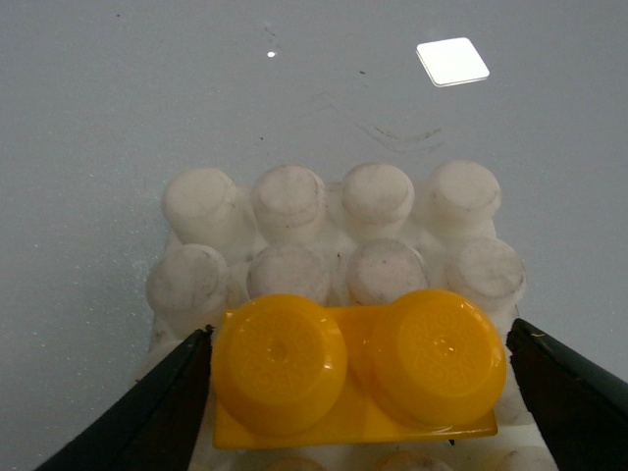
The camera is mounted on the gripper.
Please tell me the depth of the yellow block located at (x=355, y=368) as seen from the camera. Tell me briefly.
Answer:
It's 3.5 inches away.
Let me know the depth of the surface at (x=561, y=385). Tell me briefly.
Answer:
Close to 3.2 inches.
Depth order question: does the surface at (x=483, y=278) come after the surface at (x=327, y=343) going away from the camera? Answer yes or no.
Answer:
Yes.
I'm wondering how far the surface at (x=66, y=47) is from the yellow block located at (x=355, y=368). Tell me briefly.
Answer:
The distance is about 9.6 inches.
